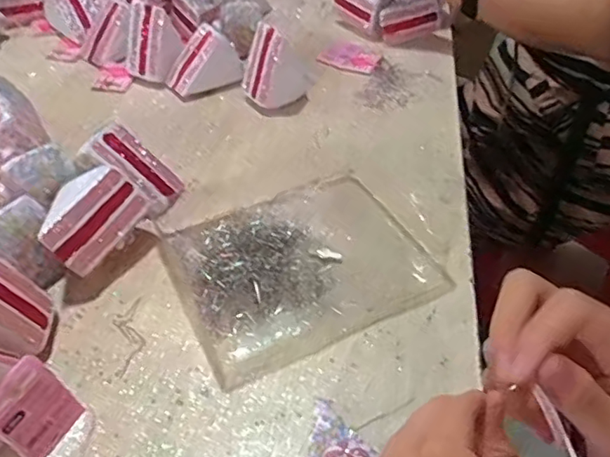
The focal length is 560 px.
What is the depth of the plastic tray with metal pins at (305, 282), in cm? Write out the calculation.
Opposite edges: (187, 317), (401, 223)
Physical size ≈ 20.2 cm
Apparent size = √((401 - 187)² + (317 - 223)²) = 234 px
Distance = focal length × physical size / apparent size = 560 × 20.2 / 234 = 48.3 cm
